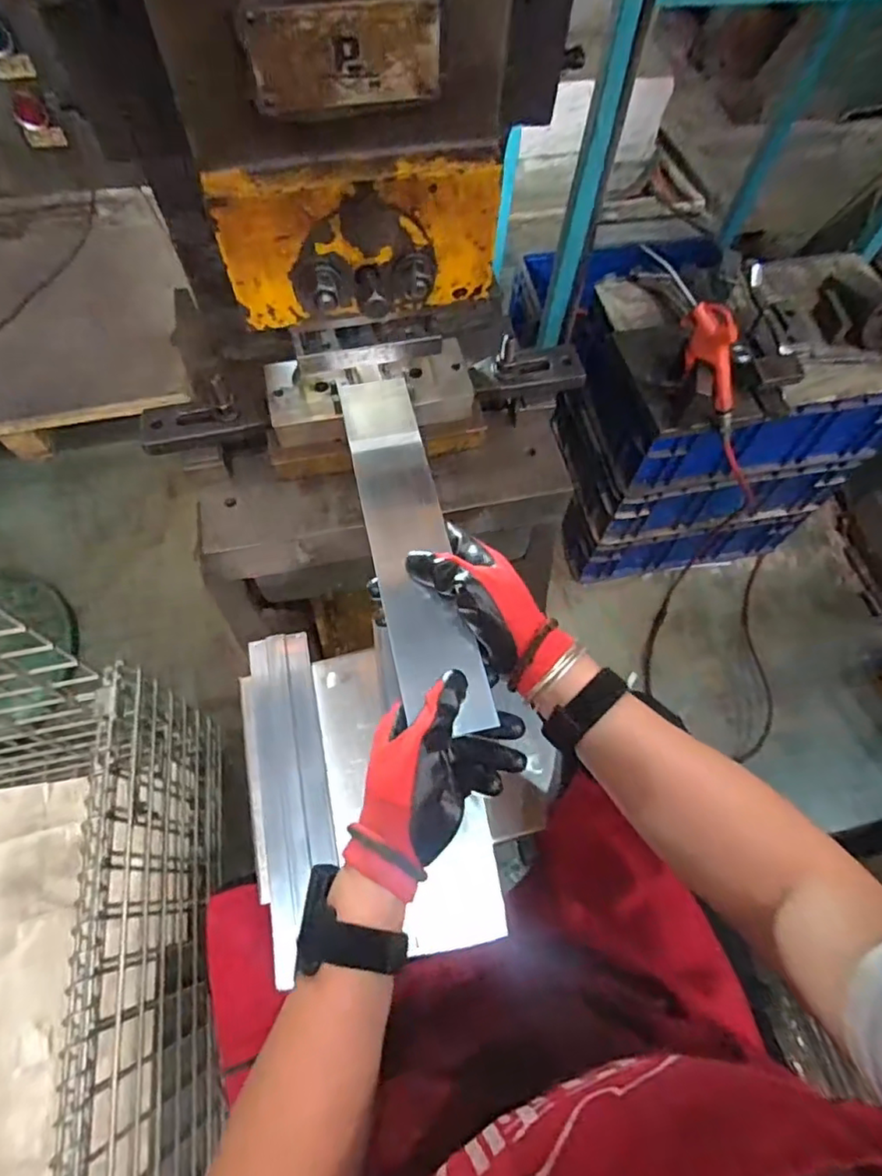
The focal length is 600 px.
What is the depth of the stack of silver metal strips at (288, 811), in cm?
60.1
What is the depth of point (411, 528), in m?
0.470
